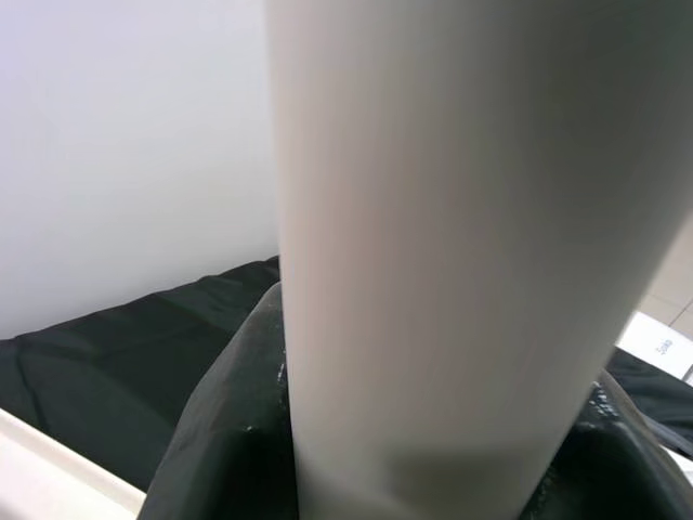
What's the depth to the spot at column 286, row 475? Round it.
I'd say 0.06 m.

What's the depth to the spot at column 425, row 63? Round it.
I'd say 0.04 m.

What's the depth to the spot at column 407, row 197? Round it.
I'd say 0.05 m.

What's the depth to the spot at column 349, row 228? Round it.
I'd say 0.05 m.

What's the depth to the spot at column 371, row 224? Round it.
I'd say 0.05 m.

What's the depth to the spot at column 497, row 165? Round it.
I'd say 0.04 m.

